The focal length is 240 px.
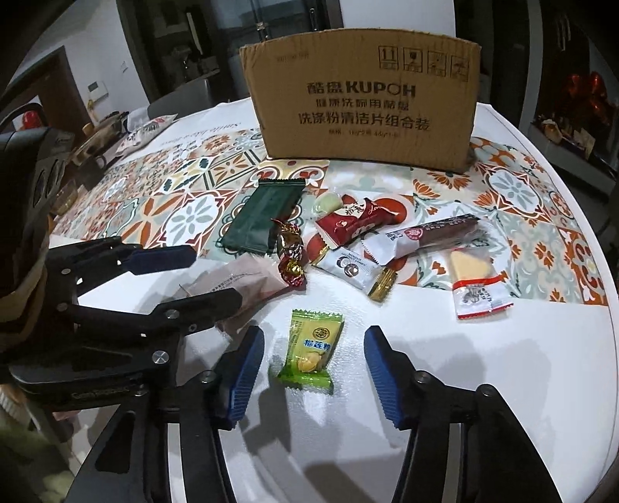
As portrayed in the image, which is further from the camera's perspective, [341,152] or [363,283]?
[341,152]

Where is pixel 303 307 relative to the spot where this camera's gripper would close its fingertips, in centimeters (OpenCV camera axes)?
(-0.8, -1.0, 2.6)

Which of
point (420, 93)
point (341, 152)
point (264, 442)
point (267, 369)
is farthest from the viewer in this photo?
point (341, 152)

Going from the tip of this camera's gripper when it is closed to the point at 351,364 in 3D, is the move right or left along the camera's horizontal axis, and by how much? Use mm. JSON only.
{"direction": "right", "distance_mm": 21}

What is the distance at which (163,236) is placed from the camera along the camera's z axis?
0.227 meters

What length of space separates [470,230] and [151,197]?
1.324ft

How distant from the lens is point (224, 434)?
11.2 cm

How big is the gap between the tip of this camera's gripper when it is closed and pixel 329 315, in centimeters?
1.8

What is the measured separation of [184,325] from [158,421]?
5.0 centimetres

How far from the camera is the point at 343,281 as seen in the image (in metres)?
0.161

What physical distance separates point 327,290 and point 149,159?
0.542m

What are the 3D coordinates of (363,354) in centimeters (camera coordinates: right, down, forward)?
(2.9, 5.1, 13.1)

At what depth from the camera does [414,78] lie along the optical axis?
14.5cm

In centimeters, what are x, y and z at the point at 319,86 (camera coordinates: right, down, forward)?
(0.6, -17.1, 17.9)

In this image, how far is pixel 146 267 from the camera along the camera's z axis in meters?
0.138

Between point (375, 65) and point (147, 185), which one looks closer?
point (375, 65)

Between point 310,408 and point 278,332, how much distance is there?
5.2cm

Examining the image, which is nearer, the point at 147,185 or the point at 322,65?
the point at 322,65

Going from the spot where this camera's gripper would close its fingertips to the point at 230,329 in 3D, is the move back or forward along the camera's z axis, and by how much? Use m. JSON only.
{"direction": "forward", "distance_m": 0.023}

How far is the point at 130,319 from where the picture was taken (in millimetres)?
81

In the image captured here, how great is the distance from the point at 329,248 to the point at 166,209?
0.229m

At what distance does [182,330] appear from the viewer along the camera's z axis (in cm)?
9.7

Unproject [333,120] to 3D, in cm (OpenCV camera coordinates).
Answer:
(2.1, -14.8, 20.8)

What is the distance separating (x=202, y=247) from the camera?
0.205 metres

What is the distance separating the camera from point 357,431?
10.6 cm

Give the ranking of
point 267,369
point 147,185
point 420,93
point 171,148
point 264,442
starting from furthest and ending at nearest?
point 171,148, point 147,185, point 420,93, point 267,369, point 264,442

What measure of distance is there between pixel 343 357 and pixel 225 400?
80mm
